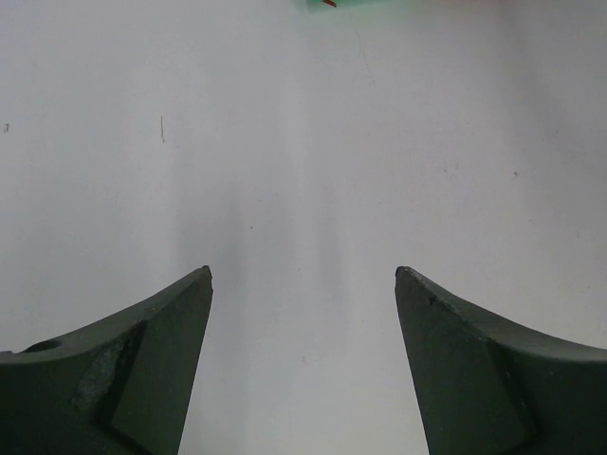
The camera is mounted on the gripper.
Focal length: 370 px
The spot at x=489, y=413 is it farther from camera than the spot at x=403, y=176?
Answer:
No
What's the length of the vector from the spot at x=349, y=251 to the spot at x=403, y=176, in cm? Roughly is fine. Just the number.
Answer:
9
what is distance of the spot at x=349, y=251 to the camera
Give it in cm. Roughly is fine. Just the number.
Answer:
34
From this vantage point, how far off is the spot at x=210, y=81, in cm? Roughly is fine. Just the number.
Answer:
35
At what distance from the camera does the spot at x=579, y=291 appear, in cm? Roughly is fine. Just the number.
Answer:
34
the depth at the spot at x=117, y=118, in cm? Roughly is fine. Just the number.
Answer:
34
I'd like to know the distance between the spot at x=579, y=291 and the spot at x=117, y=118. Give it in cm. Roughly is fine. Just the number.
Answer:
46
